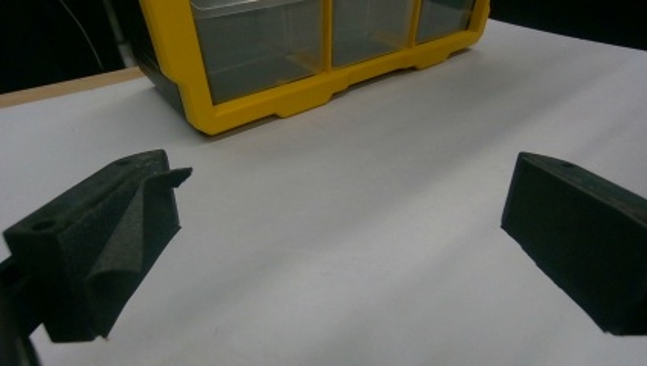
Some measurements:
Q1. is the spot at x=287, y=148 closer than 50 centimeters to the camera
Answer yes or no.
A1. Yes

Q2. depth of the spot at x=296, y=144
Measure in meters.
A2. 0.269 meters or so.

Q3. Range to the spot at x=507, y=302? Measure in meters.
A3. About 0.163 meters.

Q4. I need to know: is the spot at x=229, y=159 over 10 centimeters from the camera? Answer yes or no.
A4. Yes

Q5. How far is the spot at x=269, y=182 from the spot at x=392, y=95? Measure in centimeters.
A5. It's about 17.9 centimeters.

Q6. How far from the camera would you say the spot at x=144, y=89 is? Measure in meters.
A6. Depth: 0.345 meters.

